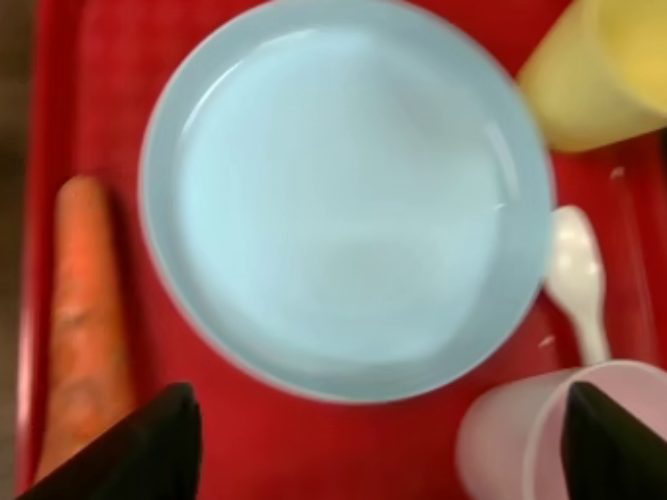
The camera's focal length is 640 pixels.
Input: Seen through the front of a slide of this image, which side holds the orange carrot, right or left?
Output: left
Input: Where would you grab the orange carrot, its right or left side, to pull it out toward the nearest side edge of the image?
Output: left
